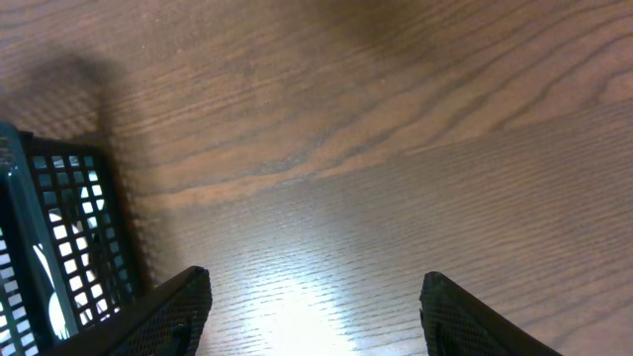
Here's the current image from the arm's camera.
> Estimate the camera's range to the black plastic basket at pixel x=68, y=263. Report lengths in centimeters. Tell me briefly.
The camera is separated from the black plastic basket at pixel x=68, y=263 by 22 cm.
